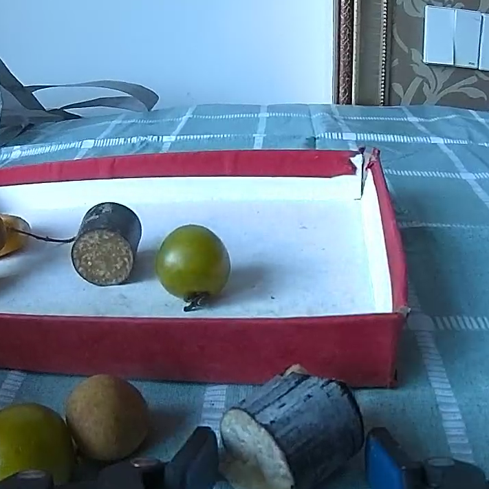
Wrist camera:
Suppose the green tomato at pixel [192, 261] is rotated so it points at the dark cane chunk. Does it then point left or right in the camera's view?
left
Reading this image like a line of Arabic text, which would you reach first, the dark cane chunk or the green tomato at pixel [192, 261]?
the green tomato
